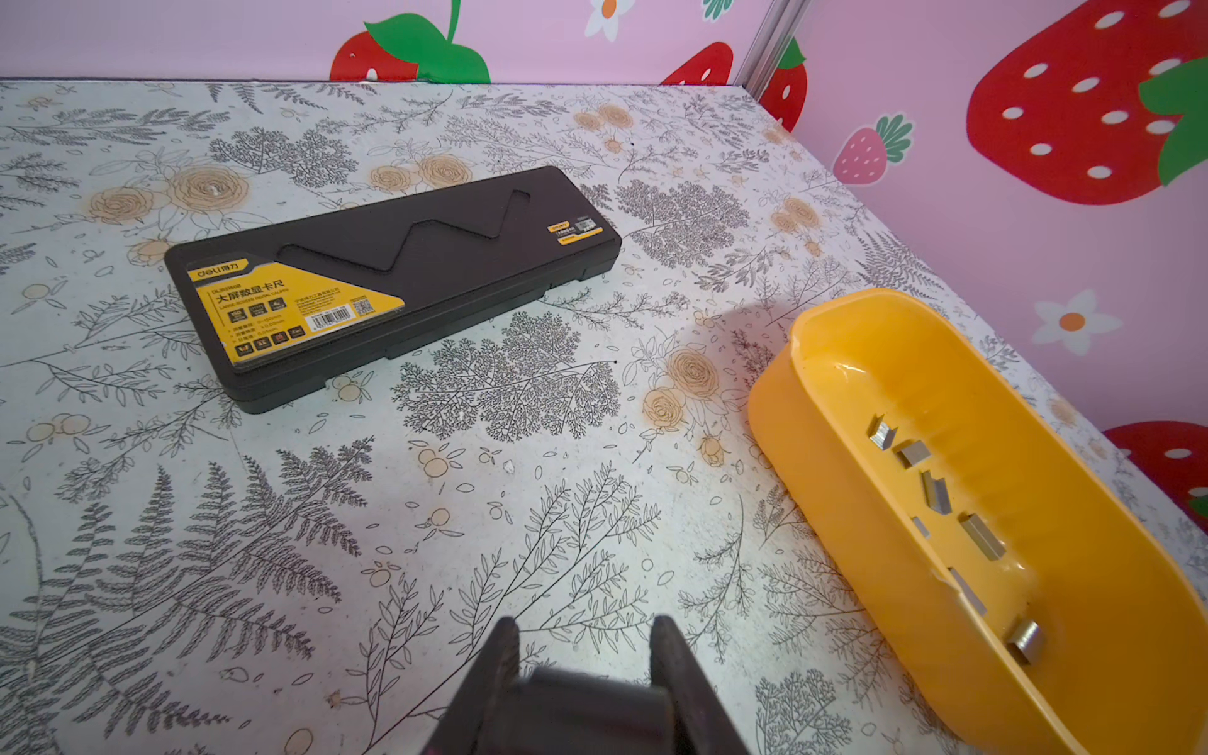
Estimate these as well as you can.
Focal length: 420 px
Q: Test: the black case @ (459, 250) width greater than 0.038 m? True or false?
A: true
